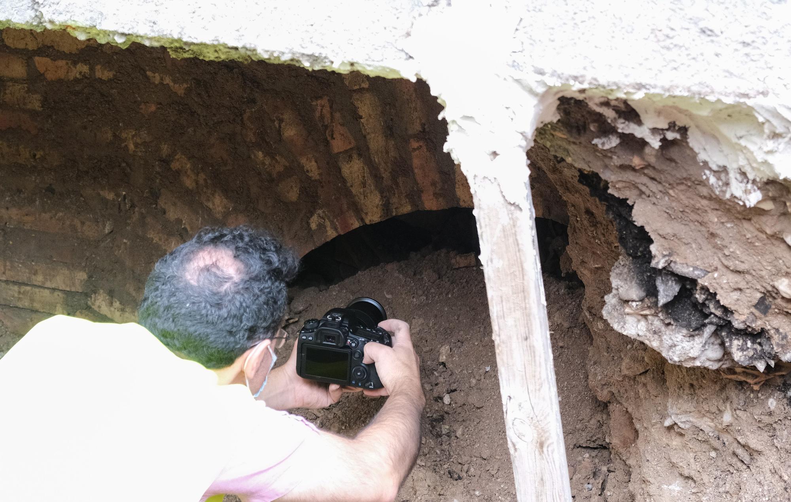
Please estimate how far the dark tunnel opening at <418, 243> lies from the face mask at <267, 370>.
0.88 m
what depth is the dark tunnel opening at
2.10 m
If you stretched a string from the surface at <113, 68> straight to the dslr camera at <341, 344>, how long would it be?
0.73 m
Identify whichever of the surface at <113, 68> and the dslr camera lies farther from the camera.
the surface at <113, 68>
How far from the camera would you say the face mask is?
1.27 m
